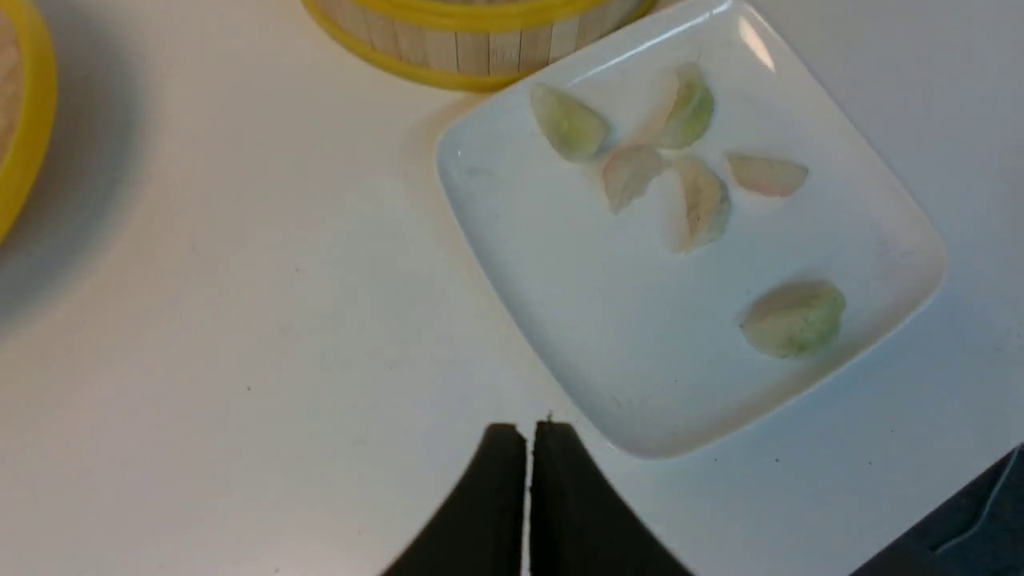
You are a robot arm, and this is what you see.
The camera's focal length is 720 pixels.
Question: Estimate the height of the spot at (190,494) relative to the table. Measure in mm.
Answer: It's 0 millimeters up.

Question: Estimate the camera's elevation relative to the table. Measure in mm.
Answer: The camera is at 391 millimeters.

